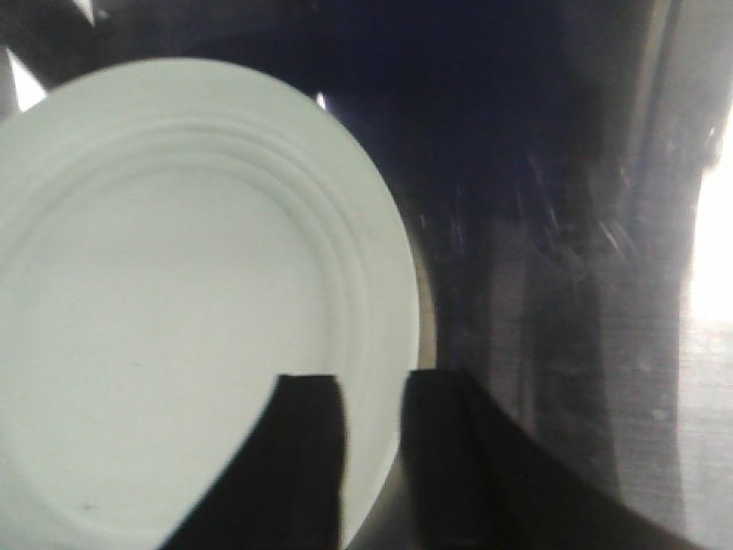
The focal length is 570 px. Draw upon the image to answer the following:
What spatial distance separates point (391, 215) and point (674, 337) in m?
0.109

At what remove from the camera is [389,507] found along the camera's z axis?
20.2 cm

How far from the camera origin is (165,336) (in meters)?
0.233

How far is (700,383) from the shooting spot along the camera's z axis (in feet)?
0.646

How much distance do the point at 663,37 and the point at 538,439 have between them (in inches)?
6.73

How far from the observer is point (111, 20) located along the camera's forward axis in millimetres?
291

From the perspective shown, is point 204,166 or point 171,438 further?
point 204,166

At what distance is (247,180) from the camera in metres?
0.244

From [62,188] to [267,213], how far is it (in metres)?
0.094

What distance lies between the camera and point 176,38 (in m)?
0.279

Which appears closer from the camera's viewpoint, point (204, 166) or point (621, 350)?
point (621, 350)

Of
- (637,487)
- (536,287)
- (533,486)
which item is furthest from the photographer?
(536,287)

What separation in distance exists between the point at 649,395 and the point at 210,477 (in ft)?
0.525

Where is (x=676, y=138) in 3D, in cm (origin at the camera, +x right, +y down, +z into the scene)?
(12.1, -4.6, 22.3)

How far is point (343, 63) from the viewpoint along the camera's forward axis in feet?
0.847

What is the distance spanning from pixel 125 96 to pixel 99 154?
2.8 cm

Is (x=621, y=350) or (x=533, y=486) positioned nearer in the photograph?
(x=533, y=486)

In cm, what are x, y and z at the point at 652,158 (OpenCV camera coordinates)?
(11.1, -3.7, 22.1)

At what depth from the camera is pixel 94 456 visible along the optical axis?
0.733ft

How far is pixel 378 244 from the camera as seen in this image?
21.8 centimetres

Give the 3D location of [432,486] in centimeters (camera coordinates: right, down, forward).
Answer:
(1.0, 3.3, 8.1)

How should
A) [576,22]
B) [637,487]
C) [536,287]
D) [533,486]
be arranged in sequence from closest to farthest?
1. [533,486]
2. [637,487]
3. [536,287]
4. [576,22]

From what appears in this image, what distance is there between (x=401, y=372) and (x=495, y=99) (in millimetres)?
123
